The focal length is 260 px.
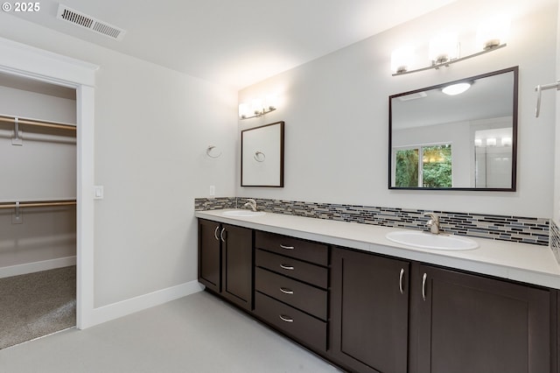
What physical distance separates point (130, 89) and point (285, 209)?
1933mm

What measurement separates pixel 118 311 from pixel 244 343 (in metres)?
1.30

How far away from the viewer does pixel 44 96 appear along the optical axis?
136 inches

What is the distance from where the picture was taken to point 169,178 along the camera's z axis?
9.18 ft

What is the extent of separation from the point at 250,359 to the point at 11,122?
151 inches

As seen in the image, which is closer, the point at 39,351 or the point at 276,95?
the point at 39,351

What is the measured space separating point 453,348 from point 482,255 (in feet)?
1.53

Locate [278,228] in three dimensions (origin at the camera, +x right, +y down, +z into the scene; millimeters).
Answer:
(-10, 323, 2039)

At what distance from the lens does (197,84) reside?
9.84 ft

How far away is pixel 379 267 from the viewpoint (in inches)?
59.3

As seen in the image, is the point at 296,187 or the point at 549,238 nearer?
the point at 549,238

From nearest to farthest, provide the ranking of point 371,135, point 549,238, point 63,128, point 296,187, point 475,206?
point 549,238
point 475,206
point 371,135
point 296,187
point 63,128

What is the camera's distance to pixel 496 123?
1.61m

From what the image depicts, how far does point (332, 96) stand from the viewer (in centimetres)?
243

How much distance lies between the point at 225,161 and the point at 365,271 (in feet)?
7.43

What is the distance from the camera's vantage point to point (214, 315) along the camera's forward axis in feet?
8.13

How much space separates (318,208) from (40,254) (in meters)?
3.86

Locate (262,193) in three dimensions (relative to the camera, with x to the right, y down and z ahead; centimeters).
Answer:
(-21, 9, 312)

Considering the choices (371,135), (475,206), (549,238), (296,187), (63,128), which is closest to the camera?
(549,238)

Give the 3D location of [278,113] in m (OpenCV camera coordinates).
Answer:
(-0.01, -0.82, 2.93)

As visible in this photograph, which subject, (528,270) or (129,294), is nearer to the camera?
(528,270)

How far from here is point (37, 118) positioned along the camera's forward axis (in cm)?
337

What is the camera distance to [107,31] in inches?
83.0
